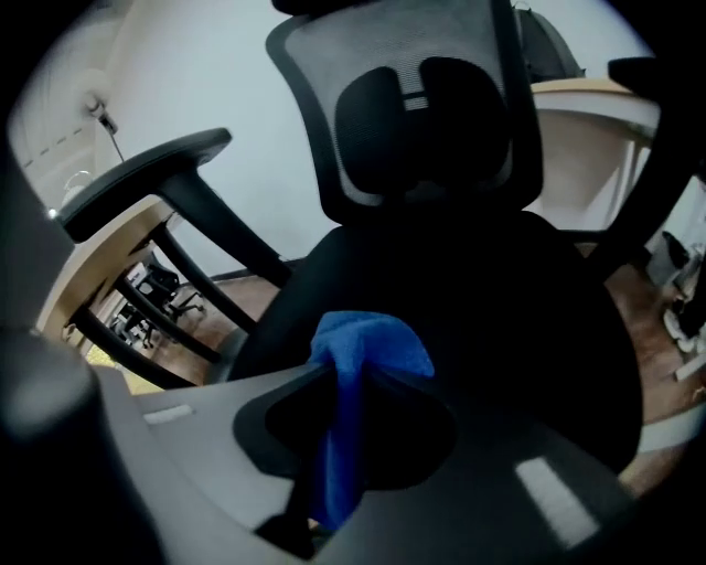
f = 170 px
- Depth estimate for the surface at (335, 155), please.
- 28.4cm
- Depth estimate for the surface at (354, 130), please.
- 24.8cm
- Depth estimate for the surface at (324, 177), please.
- 31.5cm
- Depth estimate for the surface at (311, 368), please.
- 8.8cm
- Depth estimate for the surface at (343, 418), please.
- 8.8cm
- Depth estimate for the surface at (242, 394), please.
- 5.3cm
